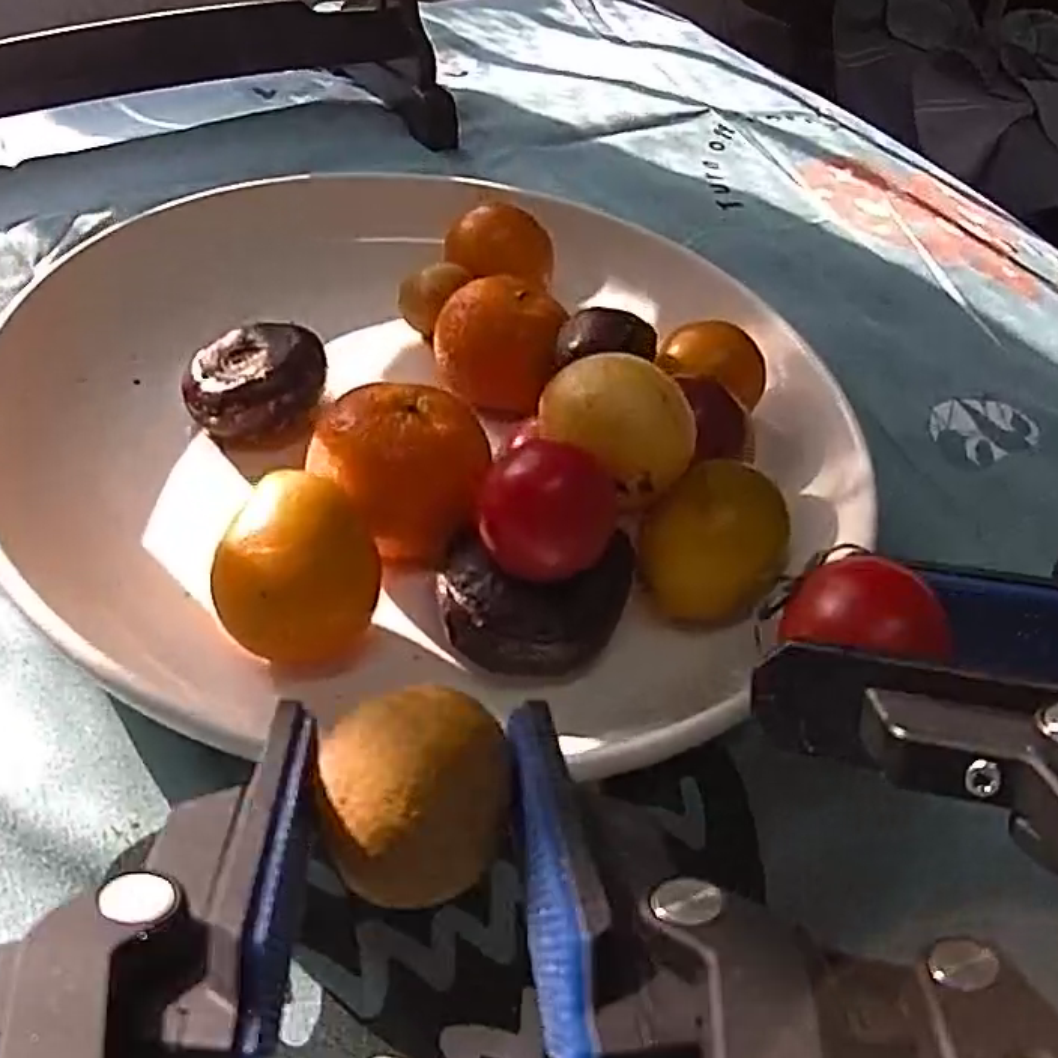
I'd like to know the width of the tomato @ (544,510). (in cm) Answer in a sentence. Answer: The real-world width of the tomato @ (544,510) is close to 3.0 centimeters.
Seen from the camera, which is farther off, the brown round fruit @ (411,774) or the tomato @ (544,510)? Answer in a sentence. Answer: Between the tomato @ (544,510) and the brown round fruit @ (411,774), the one that lies farther from the camera is the tomato.
Work out how far the tomato @ (544,510) is from the white plate @ (102,510). (in cm) Answer in a sentence. Answer: The vector from the tomato @ (544,510) to the white plate @ (102,510) has a length of 12.0 centimeters.
Find the depth of the white plate @ (102,510). (in cm) Answer in a sentence. Answer: As far as I can tell, the white plate @ (102,510) is 23.9 centimeters from the camera.
